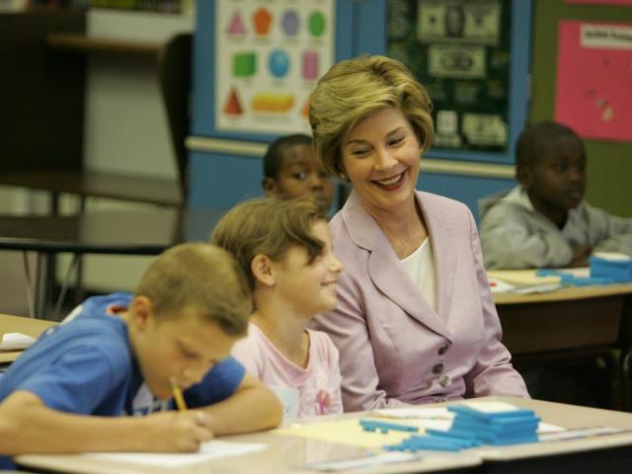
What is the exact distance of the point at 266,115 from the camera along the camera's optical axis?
11718 millimetres

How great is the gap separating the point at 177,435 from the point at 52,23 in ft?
32.1

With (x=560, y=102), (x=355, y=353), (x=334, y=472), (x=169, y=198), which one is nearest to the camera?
(x=334, y=472)

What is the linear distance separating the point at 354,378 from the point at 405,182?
49 cm

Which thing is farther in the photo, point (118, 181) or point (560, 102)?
point (118, 181)

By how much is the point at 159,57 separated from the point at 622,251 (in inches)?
154

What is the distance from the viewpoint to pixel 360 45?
10979mm

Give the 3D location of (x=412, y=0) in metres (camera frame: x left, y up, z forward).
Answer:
(-0.42, 1.02, 10.62)

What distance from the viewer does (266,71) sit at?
11.7 metres

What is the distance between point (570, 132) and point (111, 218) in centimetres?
193

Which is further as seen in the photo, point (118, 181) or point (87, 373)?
point (118, 181)

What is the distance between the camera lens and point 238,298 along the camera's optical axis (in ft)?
12.6

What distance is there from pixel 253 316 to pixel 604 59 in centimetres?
526

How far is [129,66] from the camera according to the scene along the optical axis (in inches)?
539

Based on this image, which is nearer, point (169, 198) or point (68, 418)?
point (68, 418)

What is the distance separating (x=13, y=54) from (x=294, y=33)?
7.13 ft

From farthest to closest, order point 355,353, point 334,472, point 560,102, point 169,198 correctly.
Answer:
point 169,198 → point 560,102 → point 355,353 → point 334,472

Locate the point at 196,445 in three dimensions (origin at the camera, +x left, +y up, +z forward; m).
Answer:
(0.18, -0.32, 3.77)

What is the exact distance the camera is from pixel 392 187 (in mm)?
5334

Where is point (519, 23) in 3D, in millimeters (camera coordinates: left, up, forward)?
(-838, 879, 10082)

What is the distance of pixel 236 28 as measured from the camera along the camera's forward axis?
38.6 ft

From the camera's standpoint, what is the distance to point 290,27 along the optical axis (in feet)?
37.8

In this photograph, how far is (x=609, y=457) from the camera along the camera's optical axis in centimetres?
410
